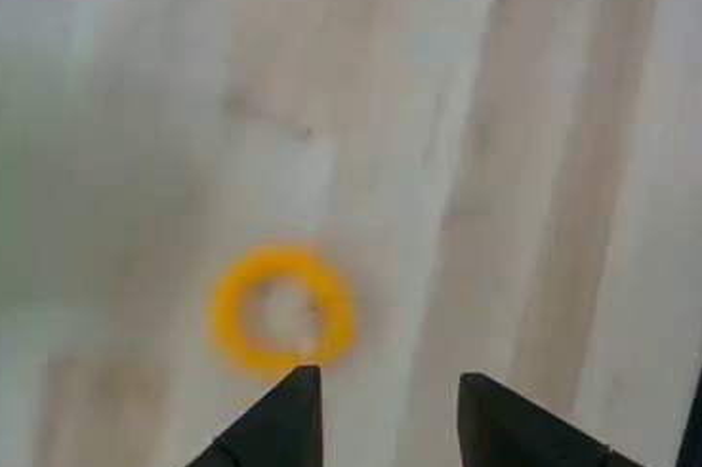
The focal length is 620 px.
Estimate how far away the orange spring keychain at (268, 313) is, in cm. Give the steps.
True size ~ 5.6 cm
Edge pixels: (213, 329), (348, 290)
Apparent size = sqrt((348 - 213)**2 + (329 - 290)**2) = 141 px
Depth = focal length * true size / apparent size = 620 * 5.6 / 141 = 24.6 cm
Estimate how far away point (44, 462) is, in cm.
23.3
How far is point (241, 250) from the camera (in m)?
0.241
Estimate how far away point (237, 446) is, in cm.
7.5
